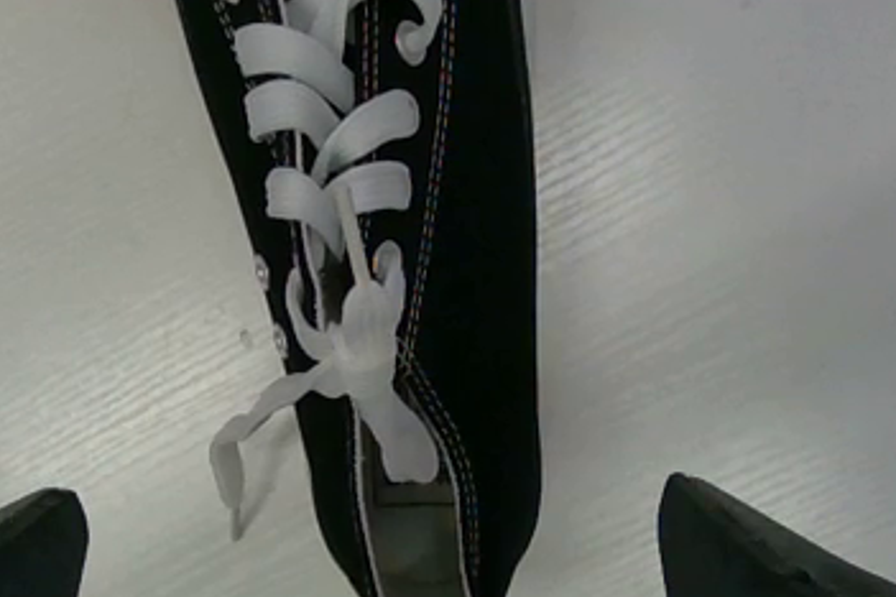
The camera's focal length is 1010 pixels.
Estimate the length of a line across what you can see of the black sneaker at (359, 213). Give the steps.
Actual size: about 7.0 cm
Edge pixels: (246, 225), (531, 196)
Size in the image = sqrt((531 - 246)^2 + (225 - 196)^2) = 286 px
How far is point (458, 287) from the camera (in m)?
0.238
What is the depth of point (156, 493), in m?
0.314
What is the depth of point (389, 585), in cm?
23.7
